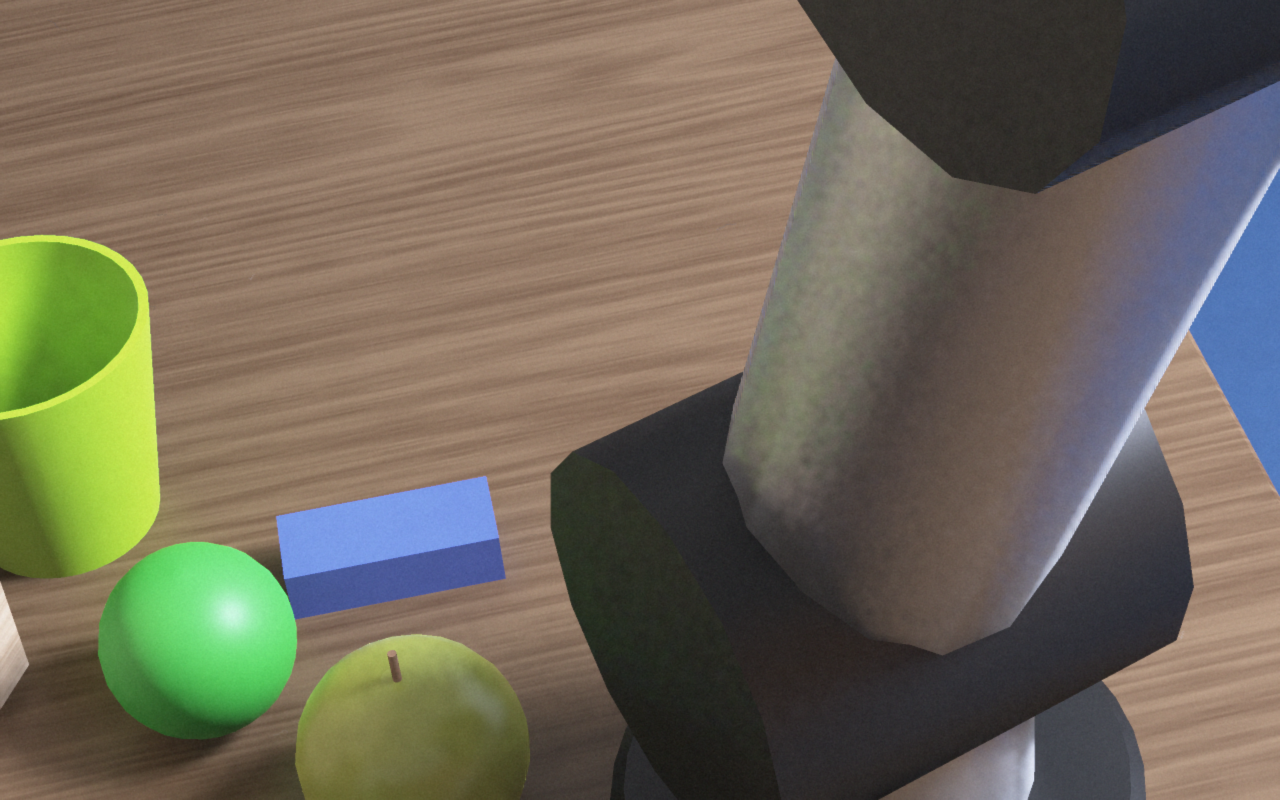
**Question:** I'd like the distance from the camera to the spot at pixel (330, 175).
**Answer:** ~1028 millimeters

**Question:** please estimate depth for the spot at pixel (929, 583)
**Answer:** ~619 millimeters

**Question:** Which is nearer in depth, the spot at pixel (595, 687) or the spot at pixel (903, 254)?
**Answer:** the spot at pixel (903, 254)

